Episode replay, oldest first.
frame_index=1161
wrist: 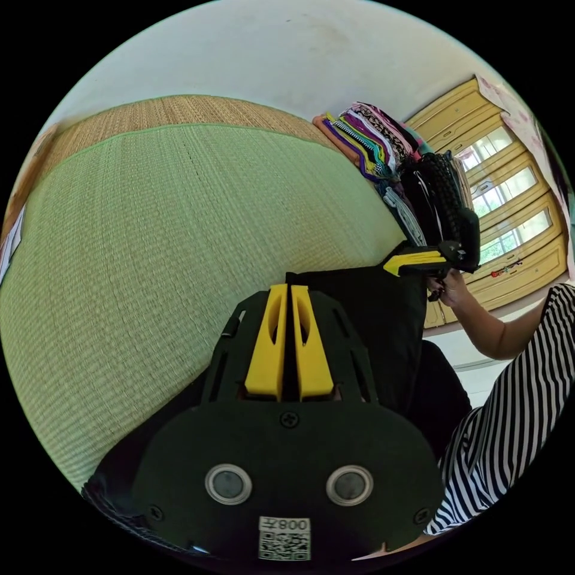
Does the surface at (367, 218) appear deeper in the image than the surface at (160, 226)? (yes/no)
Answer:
Yes.
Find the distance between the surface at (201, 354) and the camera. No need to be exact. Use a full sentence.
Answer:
The surface at (201, 354) has a depth from the camera of 182 mm.
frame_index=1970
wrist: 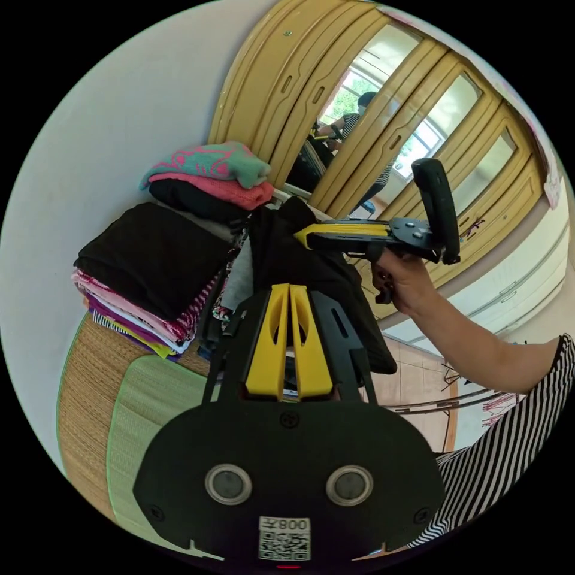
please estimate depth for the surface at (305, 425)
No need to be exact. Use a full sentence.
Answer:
In this image, the depth of the surface at (305, 425) is roughly 45 mm.
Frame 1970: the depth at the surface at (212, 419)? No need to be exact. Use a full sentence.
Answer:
Looking through the camera, the surface at (212, 419) is about 45 mm away.
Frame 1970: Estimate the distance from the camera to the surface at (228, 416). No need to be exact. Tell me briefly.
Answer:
The depth of the surface at (228, 416) is 47 mm.
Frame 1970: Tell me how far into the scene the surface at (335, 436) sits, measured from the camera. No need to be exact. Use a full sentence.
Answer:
Measured from the camera, the surface at (335, 436) is 41 mm away.
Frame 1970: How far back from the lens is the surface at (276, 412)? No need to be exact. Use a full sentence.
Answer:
Looking through the camera, the surface at (276, 412) is about 49 mm away.
